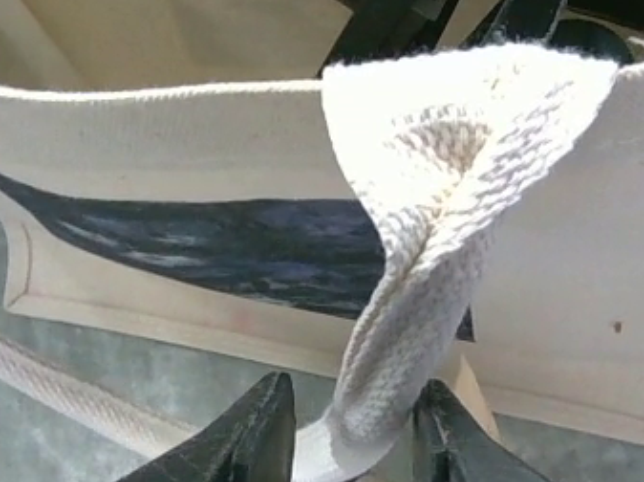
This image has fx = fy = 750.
- Please verify whether the lens is less than 0.9 m from the spot at pixel (490,370).
- yes
- the camera and the spot at pixel (314,410) more than 0.6 m apart?
- no
- what is distance of the spot at pixel (635,370) to the camera
Report lengths in metres.
- approx. 0.350 m
- Give the depth of the spot at pixel (264,393) relative to the camera. Report lengths in metres.
- approx. 0.132 m
- Please give distance of the spot at pixel (635,370) from the spot at pixel (264,393). Report lengths in metres.
- approx. 0.275 m
